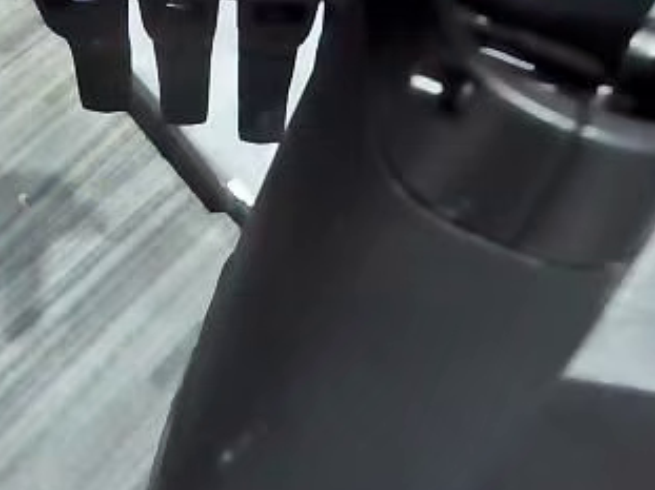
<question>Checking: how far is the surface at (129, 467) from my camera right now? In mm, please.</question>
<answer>719mm</answer>
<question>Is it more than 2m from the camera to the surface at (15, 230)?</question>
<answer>No</answer>
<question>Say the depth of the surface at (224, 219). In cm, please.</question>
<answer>75.2cm</answer>
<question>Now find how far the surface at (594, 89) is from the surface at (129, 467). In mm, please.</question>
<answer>755mm</answer>
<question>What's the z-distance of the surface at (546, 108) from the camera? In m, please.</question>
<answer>0.050m</answer>
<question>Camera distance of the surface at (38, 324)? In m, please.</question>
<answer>0.664m</answer>
